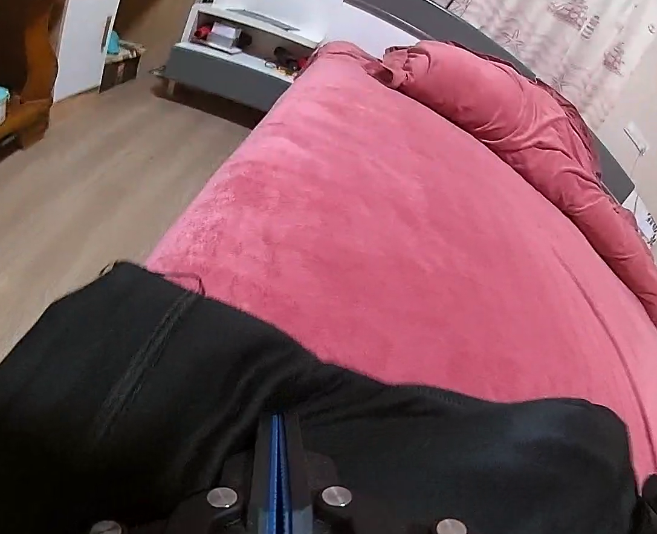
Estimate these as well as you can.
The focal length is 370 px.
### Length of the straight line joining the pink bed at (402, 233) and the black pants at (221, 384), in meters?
0.214 meters or so.

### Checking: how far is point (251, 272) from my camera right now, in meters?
The depth is 0.194 meters.

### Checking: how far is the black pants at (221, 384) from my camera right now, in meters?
Depth: 0.125 meters.

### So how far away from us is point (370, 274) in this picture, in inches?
Close to 9.4 inches.

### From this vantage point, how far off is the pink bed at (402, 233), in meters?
Approximately 0.301 meters.

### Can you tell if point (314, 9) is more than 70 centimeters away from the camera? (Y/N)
Y

